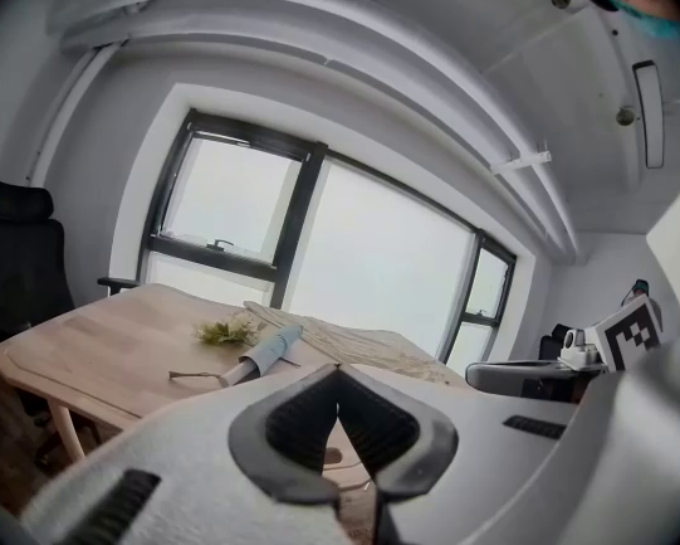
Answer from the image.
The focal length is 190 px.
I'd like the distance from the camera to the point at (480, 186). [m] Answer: 1.249 meters.
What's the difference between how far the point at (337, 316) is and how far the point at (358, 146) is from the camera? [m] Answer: 0.329 meters.
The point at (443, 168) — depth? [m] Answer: 1.105 meters.
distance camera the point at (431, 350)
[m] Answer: 1.739 meters.
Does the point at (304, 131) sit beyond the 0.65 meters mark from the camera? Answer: Yes.
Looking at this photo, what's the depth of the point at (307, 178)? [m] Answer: 1.100 meters.
